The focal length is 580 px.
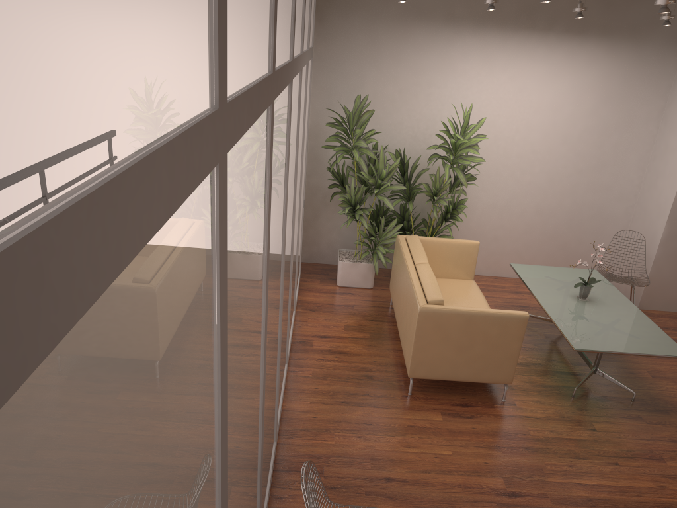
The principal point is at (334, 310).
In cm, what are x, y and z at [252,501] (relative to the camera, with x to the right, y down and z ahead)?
(-35, 82, 250)

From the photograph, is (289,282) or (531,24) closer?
(289,282)

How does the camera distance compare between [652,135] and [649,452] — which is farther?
[652,135]

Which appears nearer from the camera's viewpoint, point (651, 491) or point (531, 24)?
point (651, 491)

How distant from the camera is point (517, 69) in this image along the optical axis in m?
6.36

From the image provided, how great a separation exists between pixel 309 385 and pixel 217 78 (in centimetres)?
389

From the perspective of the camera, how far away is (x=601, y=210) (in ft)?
23.1

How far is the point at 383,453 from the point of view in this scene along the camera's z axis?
4.10m

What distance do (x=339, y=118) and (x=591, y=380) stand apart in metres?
3.83

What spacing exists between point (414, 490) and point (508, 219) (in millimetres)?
4316

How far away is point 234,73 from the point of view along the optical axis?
1.25m

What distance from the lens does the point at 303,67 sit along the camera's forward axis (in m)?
4.24

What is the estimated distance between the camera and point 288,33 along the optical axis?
8.64 feet

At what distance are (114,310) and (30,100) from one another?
248 mm

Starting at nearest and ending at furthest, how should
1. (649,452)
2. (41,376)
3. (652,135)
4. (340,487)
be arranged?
(41,376) → (340,487) → (649,452) → (652,135)

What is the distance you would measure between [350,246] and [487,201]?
1729 millimetres

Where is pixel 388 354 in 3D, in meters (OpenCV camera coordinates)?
(0.50, 0.40, 5.38)

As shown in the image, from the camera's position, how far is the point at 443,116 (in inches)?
259

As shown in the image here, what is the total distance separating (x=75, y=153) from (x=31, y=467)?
256 mm

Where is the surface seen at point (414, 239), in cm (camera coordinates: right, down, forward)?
(80, -71, 582)

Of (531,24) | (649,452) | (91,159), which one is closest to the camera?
(91,159)

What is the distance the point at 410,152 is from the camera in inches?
266

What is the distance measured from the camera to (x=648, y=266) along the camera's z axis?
6635 mm
